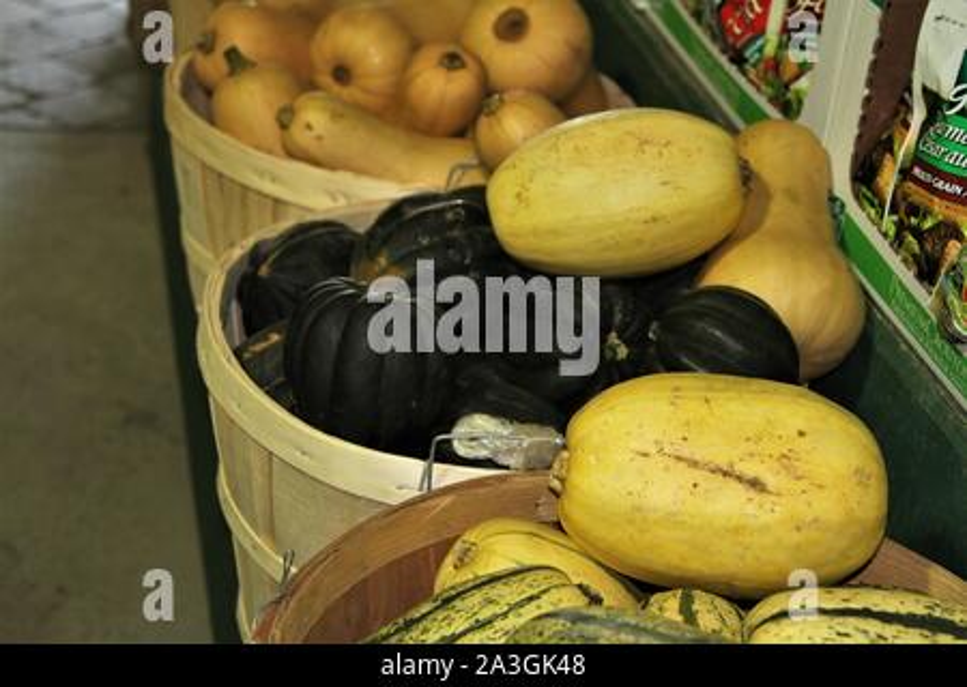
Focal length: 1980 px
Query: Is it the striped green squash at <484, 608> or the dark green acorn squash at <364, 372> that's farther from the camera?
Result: The dark green acorn squash is the more distant one.
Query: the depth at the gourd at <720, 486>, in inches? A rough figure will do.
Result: Roughly 50 in from the viewpoint.
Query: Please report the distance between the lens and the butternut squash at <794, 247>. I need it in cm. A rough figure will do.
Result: It's about 158 cm away.
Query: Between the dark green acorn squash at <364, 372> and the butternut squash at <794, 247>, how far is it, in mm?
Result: It comes to 362 mm.
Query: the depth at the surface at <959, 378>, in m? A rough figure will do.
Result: 1.42 m.
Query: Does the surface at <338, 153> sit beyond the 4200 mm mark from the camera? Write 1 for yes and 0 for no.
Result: 0
